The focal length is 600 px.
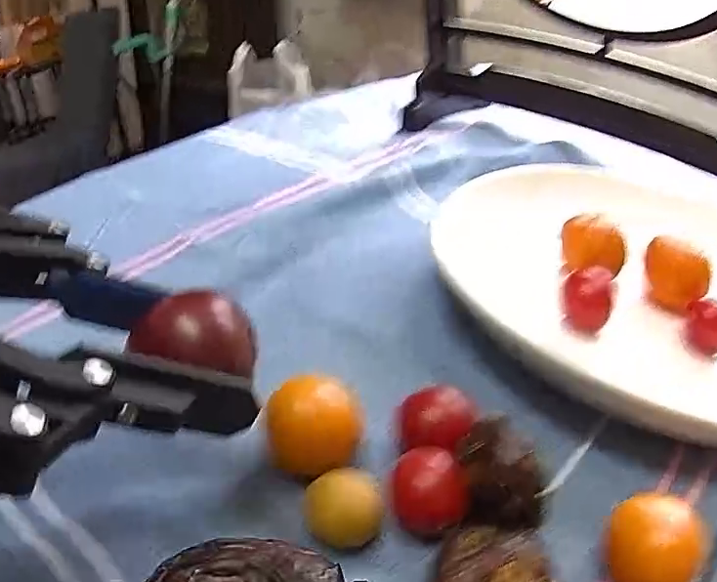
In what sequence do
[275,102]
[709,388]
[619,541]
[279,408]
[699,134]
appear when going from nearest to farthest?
[619,541], [279,408], [709,388], [699,134], [275,102]

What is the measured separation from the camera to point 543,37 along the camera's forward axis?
52.6 cm

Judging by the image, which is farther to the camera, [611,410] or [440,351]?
[440,351]

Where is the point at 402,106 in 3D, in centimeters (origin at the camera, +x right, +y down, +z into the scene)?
(4.9, -18.6, 58.6)

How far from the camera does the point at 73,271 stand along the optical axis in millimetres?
177

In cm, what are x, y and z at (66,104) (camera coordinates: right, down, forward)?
(-100.4, -73.8, 195.5)

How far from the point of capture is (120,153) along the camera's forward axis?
6.989 feet

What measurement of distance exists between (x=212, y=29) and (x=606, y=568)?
5.521 ft

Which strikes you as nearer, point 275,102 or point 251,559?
point 251,559

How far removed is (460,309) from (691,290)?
0.430 ft

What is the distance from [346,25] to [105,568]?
1.601 metres

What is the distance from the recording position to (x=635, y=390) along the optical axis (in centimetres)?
21.0

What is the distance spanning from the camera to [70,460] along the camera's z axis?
21.9 centimetres

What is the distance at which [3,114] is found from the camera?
329.0cm

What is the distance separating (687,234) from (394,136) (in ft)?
0.922

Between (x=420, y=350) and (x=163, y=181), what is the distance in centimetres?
28.6

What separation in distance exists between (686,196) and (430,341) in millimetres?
252

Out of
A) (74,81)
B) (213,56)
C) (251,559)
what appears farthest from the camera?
(74,81)

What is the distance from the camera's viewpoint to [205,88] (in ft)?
5.491

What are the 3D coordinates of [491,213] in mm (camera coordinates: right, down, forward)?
(85, -52, 376)

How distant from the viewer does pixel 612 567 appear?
17.2 cm

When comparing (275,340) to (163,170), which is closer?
(275,340)

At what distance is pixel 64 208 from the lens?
43.9 cm
